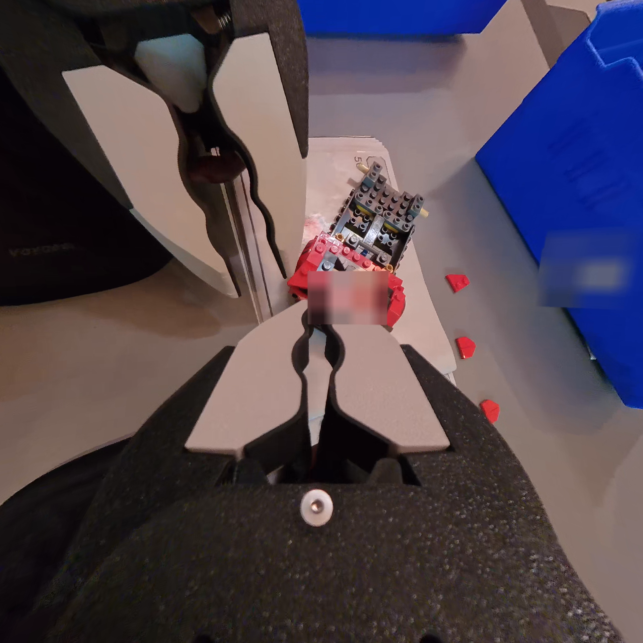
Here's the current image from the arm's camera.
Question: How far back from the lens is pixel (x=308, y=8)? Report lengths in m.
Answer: Estimated at 0.198 m.

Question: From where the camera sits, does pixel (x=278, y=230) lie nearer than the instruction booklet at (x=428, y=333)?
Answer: yes

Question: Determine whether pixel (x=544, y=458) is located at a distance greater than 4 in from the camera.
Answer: yes

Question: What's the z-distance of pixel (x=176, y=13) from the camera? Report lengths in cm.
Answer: Looks like 8.9 cm.

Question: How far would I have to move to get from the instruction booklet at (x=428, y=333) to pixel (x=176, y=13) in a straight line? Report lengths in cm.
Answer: roughly 20.3 cm

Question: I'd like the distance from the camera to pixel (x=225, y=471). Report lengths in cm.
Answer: It's roughly 6.0 cm from the lens.

